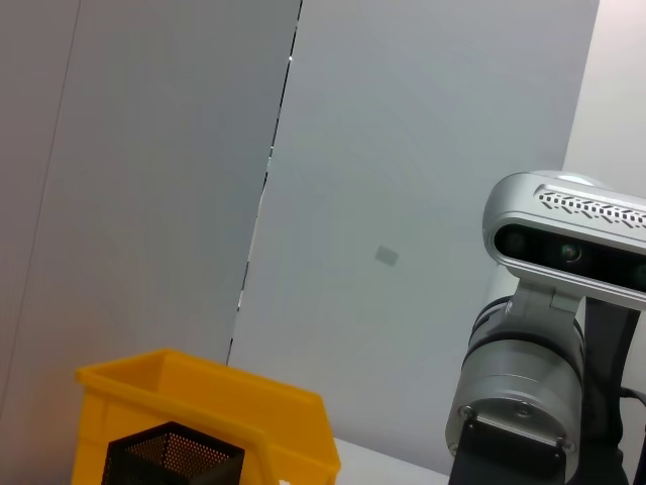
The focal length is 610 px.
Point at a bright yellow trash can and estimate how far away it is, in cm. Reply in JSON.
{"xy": [275, 419], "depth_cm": 60.8}
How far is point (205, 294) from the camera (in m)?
0.802
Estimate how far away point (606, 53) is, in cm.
218.9
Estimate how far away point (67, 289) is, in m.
0.568
